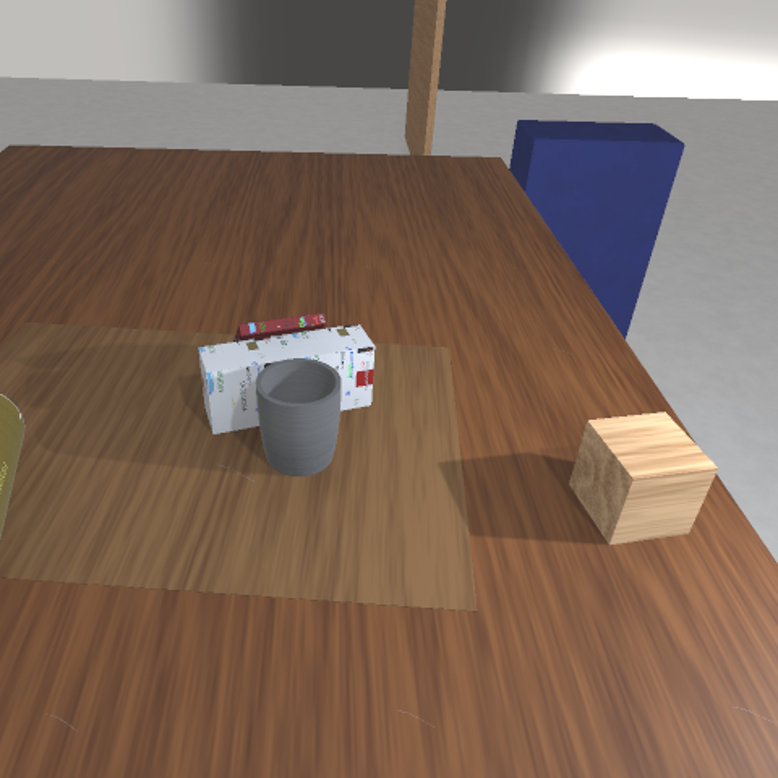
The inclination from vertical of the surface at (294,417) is 1°.
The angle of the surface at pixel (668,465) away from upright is 88°.
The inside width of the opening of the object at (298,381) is 4.8 cm.
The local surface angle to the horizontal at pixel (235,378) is 90°.
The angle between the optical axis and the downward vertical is 55°.
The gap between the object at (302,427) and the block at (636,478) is 15.7 cm.
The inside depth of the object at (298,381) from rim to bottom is 5.7 cm.
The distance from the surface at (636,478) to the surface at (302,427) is 19.9 cm.
